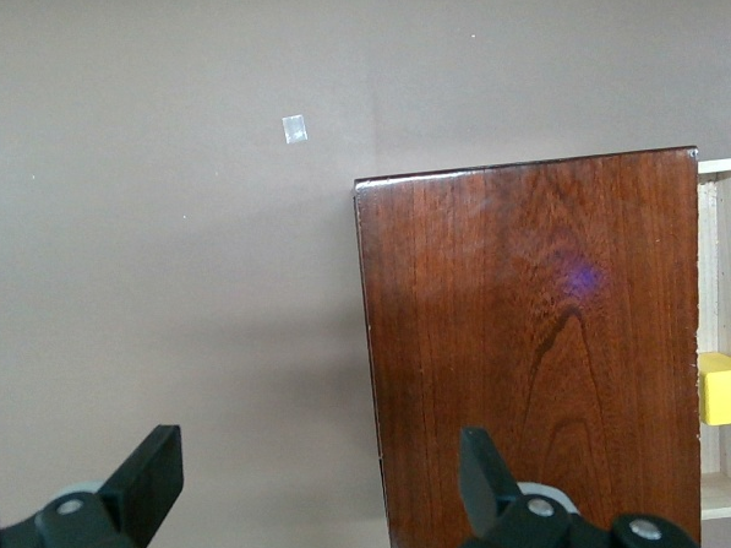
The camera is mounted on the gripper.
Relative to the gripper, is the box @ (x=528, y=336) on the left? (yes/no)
No

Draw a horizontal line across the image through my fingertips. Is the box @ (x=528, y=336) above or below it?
Above

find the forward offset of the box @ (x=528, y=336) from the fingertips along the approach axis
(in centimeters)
20.3 centimeters

